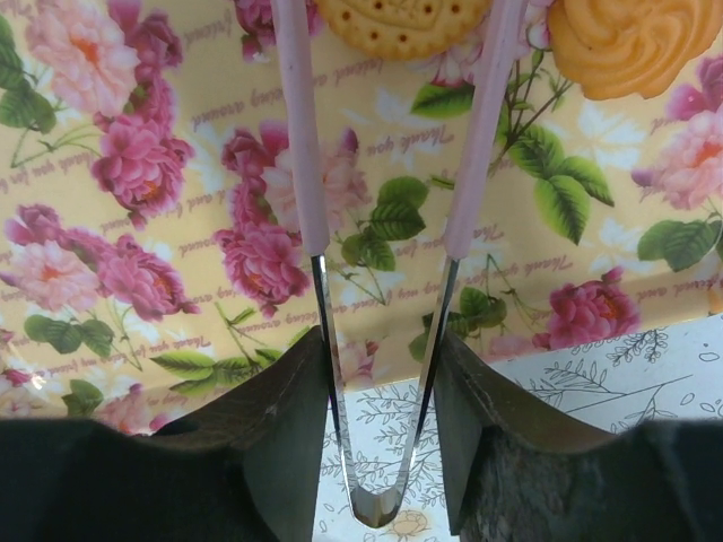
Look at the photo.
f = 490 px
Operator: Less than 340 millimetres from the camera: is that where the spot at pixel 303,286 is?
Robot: Yes
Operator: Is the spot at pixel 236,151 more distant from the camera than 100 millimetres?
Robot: Yes
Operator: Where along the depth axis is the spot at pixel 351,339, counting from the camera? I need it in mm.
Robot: 182
